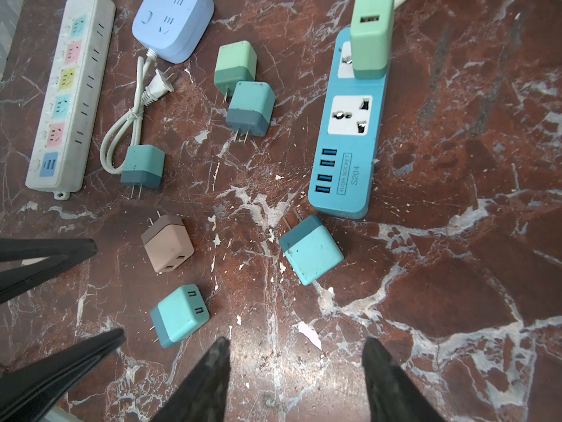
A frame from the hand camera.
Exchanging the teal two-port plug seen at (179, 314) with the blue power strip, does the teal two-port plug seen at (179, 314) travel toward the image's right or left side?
Right.

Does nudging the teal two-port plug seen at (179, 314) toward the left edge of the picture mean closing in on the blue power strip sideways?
No.

